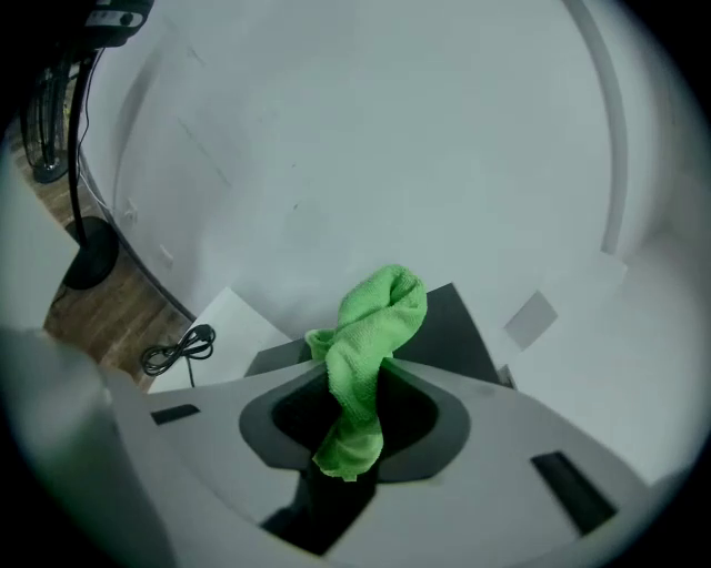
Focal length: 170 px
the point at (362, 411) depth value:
8.7cm
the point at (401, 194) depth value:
35.5cm
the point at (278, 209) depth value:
37.9cm
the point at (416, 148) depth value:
29.0cm
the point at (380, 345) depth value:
9.5cm
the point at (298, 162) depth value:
31.7cm
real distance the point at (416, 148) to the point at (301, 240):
34.9cm
